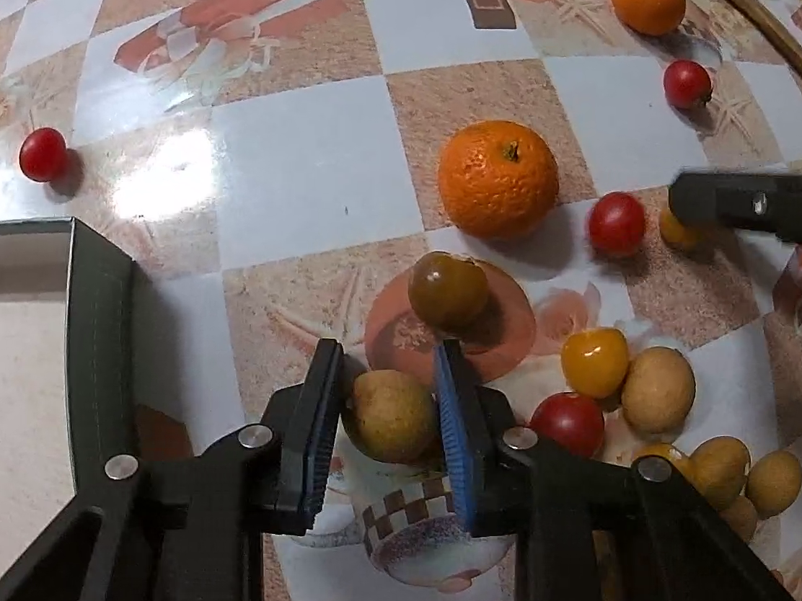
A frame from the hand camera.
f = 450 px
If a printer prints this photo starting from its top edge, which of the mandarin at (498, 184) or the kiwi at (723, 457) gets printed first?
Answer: the mandarin
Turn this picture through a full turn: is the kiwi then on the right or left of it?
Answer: right
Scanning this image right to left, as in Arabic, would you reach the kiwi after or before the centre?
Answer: before
